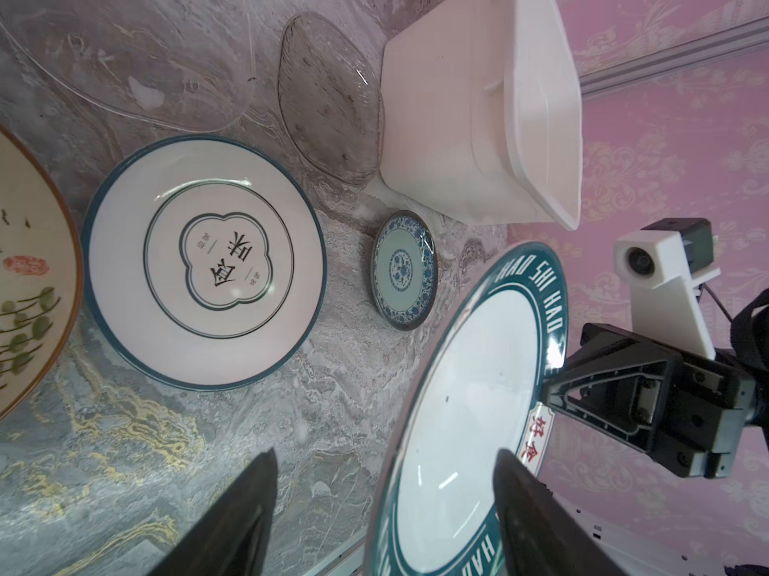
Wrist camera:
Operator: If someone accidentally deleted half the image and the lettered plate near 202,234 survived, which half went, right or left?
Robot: Right
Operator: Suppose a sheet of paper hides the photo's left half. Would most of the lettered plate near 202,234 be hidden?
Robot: Yes
